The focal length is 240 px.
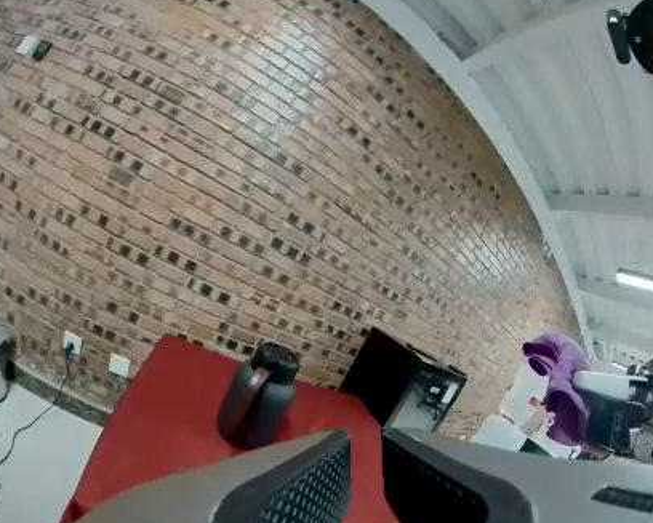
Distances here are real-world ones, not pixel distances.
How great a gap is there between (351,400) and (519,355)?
2.156 meters

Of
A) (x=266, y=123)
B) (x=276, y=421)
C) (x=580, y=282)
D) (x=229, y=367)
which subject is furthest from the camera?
(x=580, y=282)

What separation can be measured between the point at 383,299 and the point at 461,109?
1.265 meters

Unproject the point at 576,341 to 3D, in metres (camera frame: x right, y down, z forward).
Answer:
(4.240, 1.207, 2.631)

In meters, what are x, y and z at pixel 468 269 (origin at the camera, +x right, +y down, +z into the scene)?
(0.917, 0.029, 1.406)

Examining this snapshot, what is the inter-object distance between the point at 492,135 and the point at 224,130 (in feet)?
5.249

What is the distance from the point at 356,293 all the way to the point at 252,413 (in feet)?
2.748

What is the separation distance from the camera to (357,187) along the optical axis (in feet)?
3.621

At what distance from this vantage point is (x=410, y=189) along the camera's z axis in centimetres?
119.3

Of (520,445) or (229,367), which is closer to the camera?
(229,367)

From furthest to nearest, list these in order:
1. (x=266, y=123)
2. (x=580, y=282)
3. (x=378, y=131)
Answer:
1. (x=580, y=282)
2. (x=378, y=131)
3. (x=266, y=123)

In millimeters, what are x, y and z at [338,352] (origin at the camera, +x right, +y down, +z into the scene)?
(54, 465, 1170)

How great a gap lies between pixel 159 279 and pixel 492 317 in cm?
210.7

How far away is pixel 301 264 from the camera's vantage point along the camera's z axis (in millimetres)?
1065

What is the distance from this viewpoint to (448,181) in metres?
1.269

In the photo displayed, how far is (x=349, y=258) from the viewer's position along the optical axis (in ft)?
3.715

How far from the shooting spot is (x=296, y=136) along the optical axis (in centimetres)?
99.5

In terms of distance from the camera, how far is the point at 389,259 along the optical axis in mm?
1200

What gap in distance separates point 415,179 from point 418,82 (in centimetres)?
56.8

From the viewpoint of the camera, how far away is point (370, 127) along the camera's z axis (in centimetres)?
108.7

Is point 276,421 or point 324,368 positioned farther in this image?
point 324,368

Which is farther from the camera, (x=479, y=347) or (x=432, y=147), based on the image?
(x=479, y=347)

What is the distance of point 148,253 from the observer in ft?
2.833
